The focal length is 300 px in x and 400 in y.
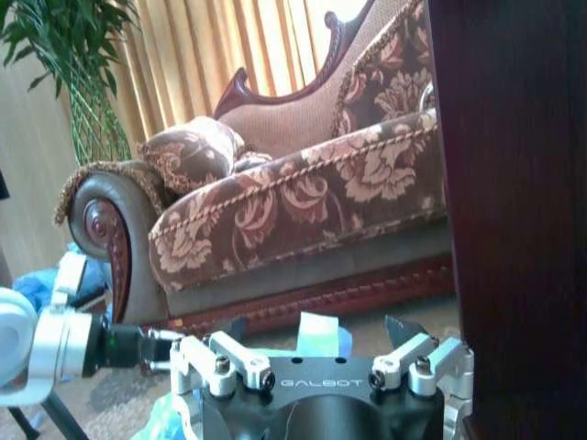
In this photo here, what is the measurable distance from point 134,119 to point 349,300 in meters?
2.479

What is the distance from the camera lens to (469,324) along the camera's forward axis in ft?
1.759

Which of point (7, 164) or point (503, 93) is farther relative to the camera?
point (7, 164)

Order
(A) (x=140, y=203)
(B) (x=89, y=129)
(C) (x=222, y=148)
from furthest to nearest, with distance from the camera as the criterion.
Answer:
(B) (x=89, y=129), (C) (x=222, y=148), (A) (x=140, y=203)

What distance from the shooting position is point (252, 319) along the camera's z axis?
1.001 metres

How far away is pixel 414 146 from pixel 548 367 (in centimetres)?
45.2

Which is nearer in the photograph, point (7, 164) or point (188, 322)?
point (188, 322)

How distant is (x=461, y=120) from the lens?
1.565 feet

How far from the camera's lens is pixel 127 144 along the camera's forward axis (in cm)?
197.0

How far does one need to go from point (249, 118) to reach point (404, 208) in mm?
1214

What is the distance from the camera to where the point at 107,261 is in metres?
1.066

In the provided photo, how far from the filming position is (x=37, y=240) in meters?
2.312

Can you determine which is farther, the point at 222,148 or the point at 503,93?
the point at 222,148

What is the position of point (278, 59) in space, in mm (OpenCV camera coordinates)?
(-144, -992, 2363)

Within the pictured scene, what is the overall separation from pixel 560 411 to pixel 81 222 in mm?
1327

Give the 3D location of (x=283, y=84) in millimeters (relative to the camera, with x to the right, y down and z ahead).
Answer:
(-101, -845, 2381)

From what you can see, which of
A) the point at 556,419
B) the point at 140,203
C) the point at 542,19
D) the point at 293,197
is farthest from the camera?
the point at 140,203

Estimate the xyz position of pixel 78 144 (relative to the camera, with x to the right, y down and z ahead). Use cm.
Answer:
(-134.5, -37.5, 182.3)

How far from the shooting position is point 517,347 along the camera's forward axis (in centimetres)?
52.7

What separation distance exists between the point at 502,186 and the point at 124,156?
2056 millimetres

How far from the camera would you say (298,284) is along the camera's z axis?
3.182 feet

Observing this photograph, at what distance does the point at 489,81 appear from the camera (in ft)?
1.505

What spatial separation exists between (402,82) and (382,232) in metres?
0.740
